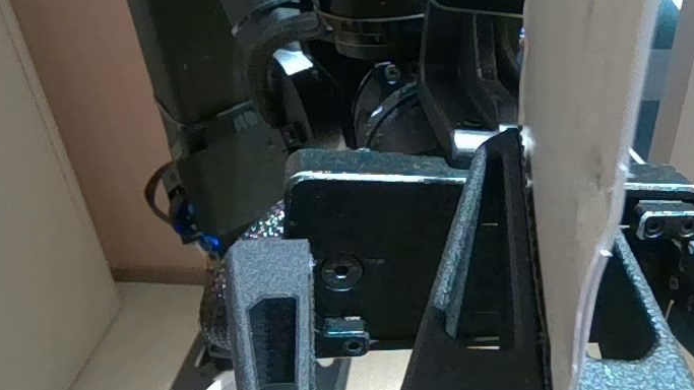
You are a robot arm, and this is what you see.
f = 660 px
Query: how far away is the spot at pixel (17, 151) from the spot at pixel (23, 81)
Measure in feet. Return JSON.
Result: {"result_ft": 0.4}
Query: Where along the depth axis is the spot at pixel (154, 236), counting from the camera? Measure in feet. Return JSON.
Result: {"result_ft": 4.9}
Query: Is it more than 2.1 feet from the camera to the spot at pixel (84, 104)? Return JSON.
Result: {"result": true}
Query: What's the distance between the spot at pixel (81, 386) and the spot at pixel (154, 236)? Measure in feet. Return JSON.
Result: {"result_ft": 1.1}
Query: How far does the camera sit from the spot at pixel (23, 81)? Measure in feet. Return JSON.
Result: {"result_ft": 4.2}
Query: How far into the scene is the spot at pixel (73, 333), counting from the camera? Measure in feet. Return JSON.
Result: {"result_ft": 4.5}
